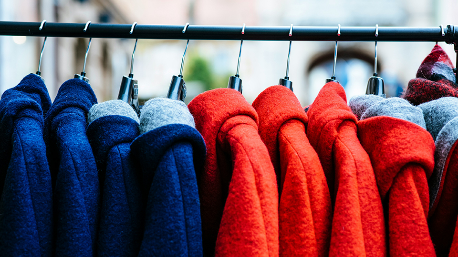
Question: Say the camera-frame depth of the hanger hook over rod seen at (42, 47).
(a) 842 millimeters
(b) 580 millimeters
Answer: (a)

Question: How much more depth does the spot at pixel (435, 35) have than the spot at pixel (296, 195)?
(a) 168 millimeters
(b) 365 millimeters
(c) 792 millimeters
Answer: (a)

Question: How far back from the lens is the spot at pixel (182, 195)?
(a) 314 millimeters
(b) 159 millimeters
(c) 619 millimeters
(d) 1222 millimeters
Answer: (c)

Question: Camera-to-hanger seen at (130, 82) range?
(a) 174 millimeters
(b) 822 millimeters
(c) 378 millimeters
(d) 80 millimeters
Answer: (b)

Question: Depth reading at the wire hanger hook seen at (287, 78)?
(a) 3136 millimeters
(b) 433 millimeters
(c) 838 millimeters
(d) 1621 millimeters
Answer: (c)

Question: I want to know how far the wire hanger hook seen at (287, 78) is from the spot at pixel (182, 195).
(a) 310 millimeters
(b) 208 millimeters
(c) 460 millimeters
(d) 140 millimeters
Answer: (a)

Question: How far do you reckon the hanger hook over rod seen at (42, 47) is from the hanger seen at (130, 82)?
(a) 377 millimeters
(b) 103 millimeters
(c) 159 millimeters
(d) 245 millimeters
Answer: (c)

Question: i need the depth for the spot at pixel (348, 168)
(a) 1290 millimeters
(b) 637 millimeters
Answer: (b)

